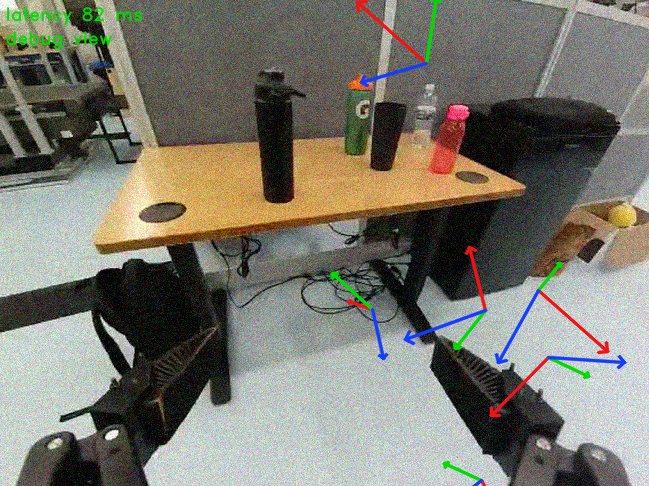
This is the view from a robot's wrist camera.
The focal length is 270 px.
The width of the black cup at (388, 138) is 8 cm.
